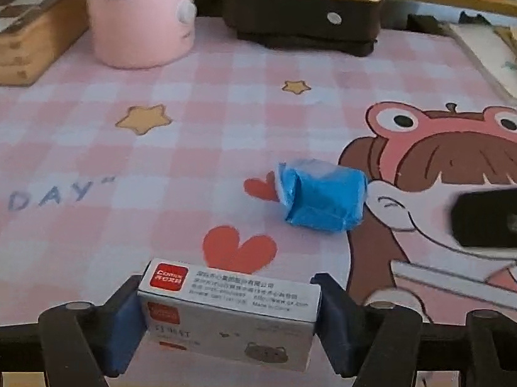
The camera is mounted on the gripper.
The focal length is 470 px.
Query: Against the chessboard box @ (x=15, y=56) as a reference, what is the depth of the small white staple box @ (x=228, y=315) relative to the camera? Answer farther or closer.
Result: Closer.
Query: Which way, up or down in the image, would the chessboard box @ (x=15, y=56) have to slide to end up at the small white staple box @ (x=228, y=315)?
Result: Down.
Query: left or right: which way must the chessboard box @ (x=15, y=56) shift to be centred horizontally in the frame?
Result: Right.
Query: Reply with right or left: which side of the small white staple box @ (x=228, y=315) is the chessboard box @ (x=15, y=56) on in the image?
Result: Left.
